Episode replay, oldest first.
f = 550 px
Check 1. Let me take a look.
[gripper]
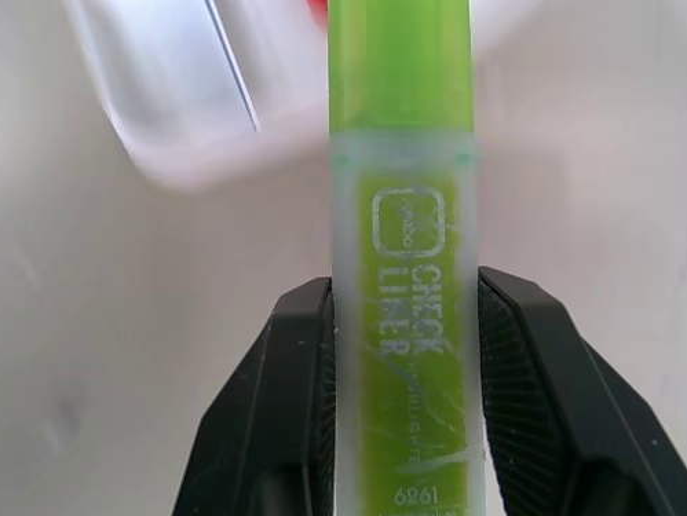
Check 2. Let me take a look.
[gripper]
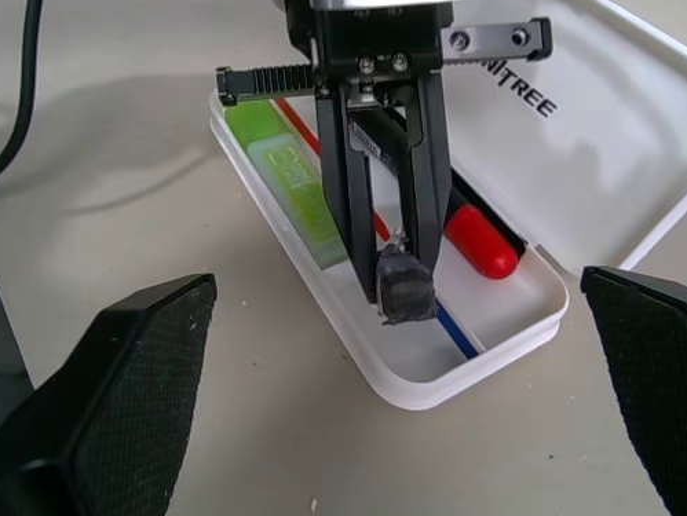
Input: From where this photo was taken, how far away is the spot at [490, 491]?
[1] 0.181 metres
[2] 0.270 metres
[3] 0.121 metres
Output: 1
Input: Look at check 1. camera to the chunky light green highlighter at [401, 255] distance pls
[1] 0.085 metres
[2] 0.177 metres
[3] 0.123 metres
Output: 1
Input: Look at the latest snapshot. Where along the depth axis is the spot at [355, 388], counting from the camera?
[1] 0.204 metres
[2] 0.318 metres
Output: 1
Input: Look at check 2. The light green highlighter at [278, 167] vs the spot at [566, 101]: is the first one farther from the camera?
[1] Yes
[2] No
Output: 1
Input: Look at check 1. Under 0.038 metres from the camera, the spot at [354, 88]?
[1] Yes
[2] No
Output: 2
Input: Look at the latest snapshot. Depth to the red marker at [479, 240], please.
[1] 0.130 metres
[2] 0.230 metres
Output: 2
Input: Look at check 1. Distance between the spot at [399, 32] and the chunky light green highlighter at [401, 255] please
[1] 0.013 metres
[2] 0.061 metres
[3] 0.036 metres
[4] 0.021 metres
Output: 3
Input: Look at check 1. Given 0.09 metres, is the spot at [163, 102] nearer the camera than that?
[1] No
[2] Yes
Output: 1
